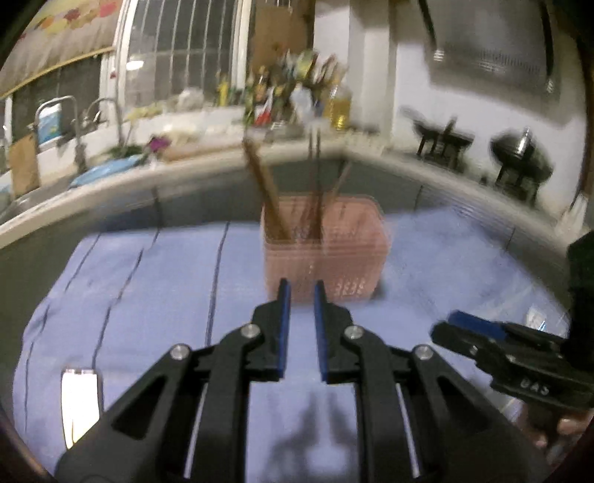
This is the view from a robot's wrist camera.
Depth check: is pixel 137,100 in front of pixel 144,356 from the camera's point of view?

No.

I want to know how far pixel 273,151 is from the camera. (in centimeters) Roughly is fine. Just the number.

72

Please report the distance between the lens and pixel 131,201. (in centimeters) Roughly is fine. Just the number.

49

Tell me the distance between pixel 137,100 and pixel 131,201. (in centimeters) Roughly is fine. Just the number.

81

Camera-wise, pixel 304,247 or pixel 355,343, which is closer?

pixel 355,343

